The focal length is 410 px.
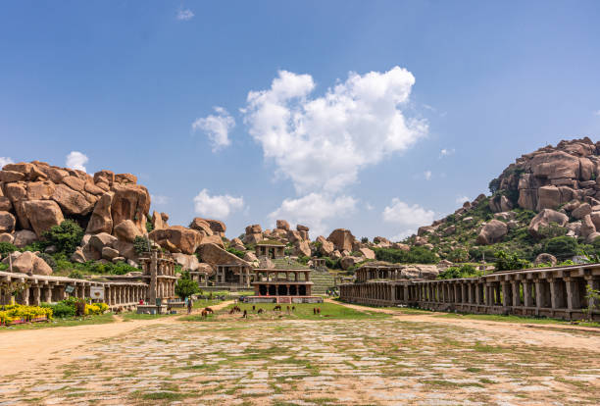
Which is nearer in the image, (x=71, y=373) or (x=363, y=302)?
(x=71, y=373)

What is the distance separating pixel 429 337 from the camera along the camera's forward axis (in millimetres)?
14695

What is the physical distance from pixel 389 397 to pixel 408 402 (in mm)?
378

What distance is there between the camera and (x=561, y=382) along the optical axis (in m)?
6.95

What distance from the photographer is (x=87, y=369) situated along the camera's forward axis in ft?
30.7

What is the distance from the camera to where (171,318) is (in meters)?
30.2

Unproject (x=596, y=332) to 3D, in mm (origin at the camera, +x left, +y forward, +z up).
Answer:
(-11454, 15789, -5017)

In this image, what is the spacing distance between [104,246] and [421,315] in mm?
65102

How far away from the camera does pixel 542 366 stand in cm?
870

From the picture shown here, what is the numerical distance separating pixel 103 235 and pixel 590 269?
252 feet

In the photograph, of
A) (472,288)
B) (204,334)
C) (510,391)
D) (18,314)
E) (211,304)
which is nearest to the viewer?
(510,391)

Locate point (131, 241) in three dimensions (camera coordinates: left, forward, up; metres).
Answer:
(32.41, 78.81, -7.47)

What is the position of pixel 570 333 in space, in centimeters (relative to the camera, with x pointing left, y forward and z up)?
(-1028, 1556, -498)

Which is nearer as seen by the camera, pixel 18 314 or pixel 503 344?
pixel 503 344

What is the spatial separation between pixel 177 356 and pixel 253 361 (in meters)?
2.48

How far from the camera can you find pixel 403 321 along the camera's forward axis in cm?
2398

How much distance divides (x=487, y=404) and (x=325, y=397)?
7.53 ft

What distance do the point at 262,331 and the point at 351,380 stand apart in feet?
36.0

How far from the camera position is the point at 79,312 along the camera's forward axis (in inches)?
1129

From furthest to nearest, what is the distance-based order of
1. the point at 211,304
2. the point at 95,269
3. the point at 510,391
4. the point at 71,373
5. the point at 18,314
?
the point at 95,269 > the point at 211,304 > the point at 18,314 > the point at 71,373 > the point at 510,391

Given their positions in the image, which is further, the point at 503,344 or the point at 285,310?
the point at 285,310

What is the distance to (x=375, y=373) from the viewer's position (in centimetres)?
815

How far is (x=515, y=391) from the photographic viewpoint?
6395mm
